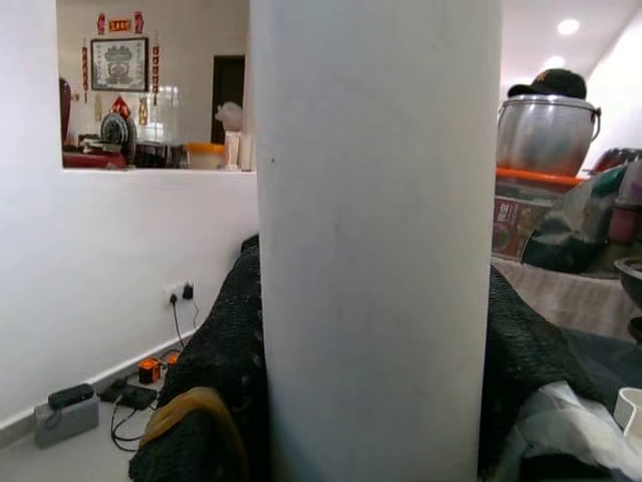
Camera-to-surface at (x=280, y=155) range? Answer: 6 cm
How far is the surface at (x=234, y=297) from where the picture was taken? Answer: 7 cm
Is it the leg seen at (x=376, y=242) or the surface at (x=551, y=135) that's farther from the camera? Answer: the surface at (x=551, y=135)
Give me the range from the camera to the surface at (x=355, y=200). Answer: 5 cm
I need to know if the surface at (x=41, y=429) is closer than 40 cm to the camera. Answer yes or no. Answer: no
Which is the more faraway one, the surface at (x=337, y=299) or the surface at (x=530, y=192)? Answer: the surface at (x=530, y=192)
